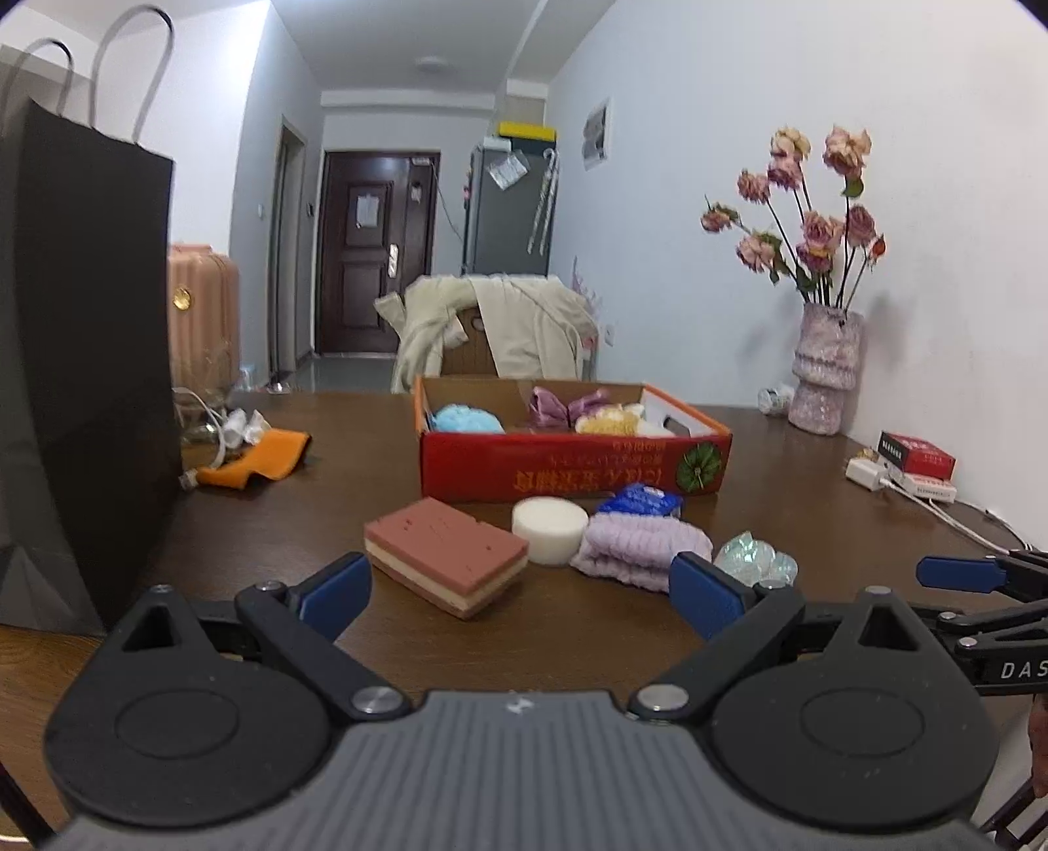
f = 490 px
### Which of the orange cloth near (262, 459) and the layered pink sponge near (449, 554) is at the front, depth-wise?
The closer one is the layered pink sponge.

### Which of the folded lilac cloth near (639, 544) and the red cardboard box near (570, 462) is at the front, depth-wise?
The closer one is the folded lilac cloth.

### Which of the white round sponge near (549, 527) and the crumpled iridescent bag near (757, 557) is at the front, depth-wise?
The closer one is the crumpled iridescent bag.

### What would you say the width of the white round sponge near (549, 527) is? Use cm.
Looks like 5.5 cm.

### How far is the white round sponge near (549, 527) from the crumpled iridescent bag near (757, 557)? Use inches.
Approximately 6.0 in.

